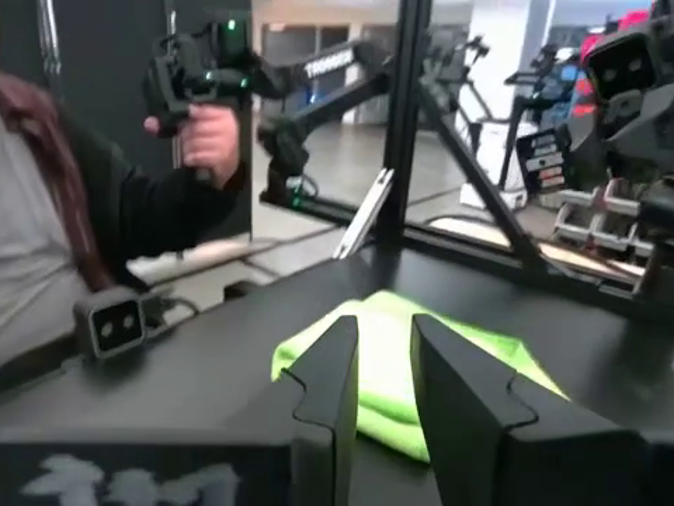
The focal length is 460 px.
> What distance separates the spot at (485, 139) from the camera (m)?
The depth of the spot at (485, 139) is 3.601 m.
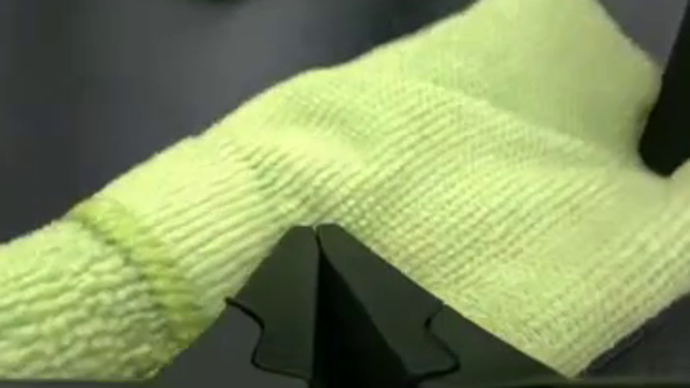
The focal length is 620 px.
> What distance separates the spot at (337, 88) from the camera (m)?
The depth of the spot at (337, 88) is 0.126 m.
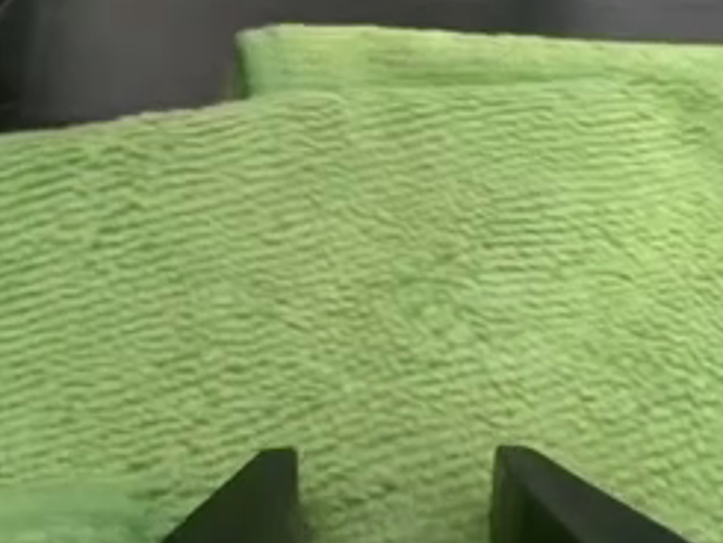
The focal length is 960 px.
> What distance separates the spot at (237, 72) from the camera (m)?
The depth of the spot at (237, 72) is 0.176 m.
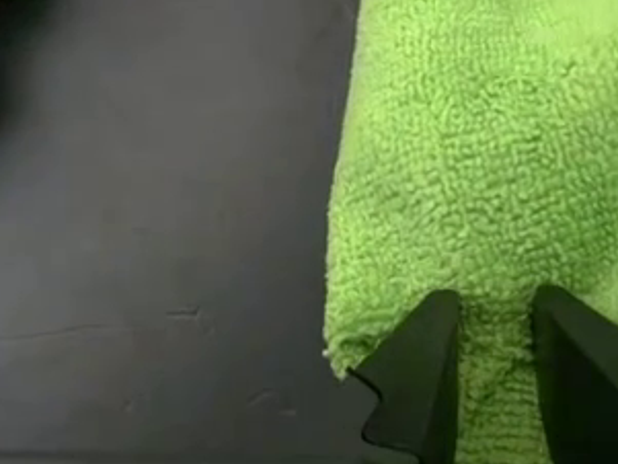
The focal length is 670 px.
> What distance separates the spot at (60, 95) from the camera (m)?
The depth of the spot at (60, 95) is 0.153 m.
